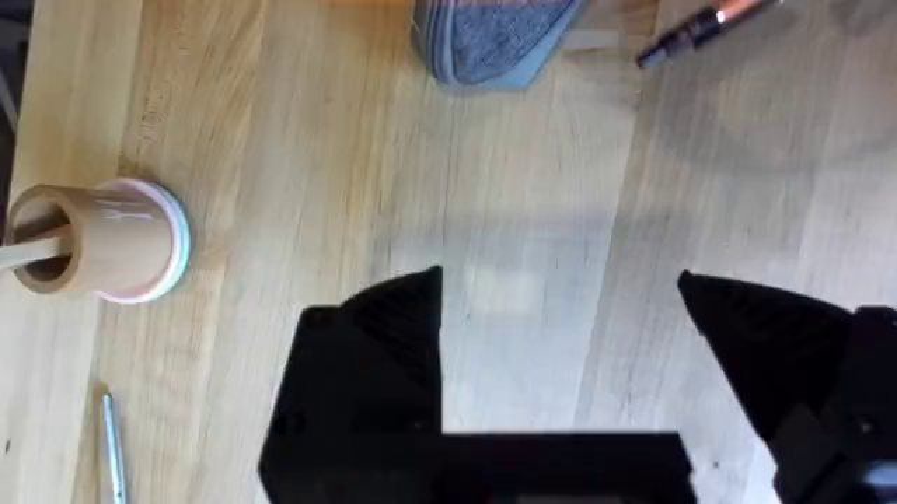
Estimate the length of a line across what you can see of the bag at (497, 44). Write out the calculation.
Actual size ≈ 7.5 cm
Edge pixels: (415, 44), (557, 44)
Apparent size = 557 - 415 = 142 px
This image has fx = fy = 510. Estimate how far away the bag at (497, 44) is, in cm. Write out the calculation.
Distance = focal length * actual size / apparent size = 510 * 7.5 / 142 = 26.9 cm
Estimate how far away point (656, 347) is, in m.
0.273
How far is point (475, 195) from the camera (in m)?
0.294
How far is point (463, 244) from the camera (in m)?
0.296
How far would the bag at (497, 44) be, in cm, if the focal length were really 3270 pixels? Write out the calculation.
Distance = focal length * actual size / apparent size = 3270 * 7.5 / 142 = 172.7 cm
